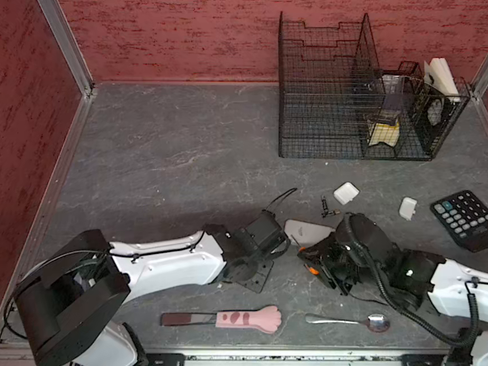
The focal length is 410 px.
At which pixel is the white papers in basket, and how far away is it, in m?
(437, 72), 0.993 m
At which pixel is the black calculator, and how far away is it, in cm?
(465, 216), 94.4 cm
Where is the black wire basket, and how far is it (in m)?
(336, 101), 1.205 m
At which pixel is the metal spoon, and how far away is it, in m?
(377, 321), 0.800 m
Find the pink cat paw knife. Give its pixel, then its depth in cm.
(268, 319), 79.5 cm
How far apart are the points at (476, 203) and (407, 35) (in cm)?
47.7
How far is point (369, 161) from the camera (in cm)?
106.8
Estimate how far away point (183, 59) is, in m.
1.21
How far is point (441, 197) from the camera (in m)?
1.00
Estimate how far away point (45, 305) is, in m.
0.45
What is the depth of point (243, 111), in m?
1.18
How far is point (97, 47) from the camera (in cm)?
117.2
